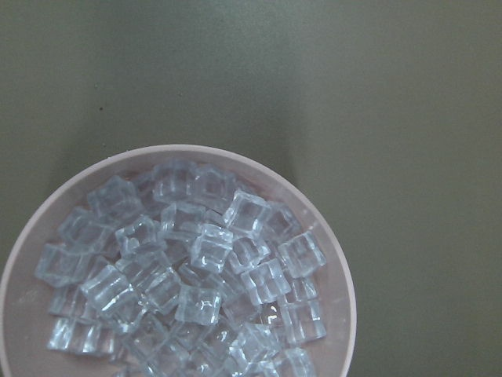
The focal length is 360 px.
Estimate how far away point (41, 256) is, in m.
0.206
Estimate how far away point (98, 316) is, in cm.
23.8
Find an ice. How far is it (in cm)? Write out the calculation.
Location: (265, 283)
Endpoints: (248, 291), (283, 274)
Size in the image = sqrt((283 - 248)^2 + (291 - 274)^2) = 39 px
Actual size ≈ 2.6 cm
Distance = focal length * actual size / size in the image = 360 * 2.6 / 39 = 24.0 cm
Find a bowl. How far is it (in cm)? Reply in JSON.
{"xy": [27, 323], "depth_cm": 20.6}
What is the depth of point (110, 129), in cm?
29.2
